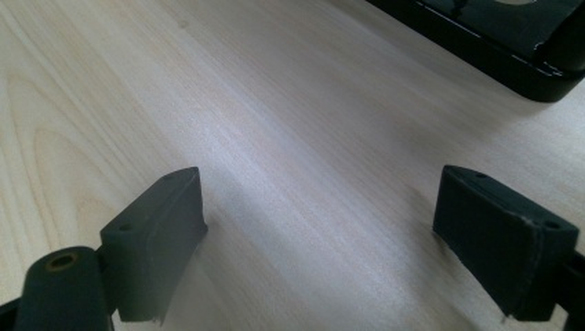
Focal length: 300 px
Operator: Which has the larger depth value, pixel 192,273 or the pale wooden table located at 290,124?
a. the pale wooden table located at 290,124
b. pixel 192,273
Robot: a.
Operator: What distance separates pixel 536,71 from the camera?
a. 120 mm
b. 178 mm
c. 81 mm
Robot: a.
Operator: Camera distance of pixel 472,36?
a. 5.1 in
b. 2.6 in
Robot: a.
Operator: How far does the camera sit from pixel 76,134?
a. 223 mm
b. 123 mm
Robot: b.
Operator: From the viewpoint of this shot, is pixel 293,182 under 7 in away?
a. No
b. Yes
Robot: b.
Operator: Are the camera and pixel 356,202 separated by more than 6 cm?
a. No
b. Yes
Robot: b.
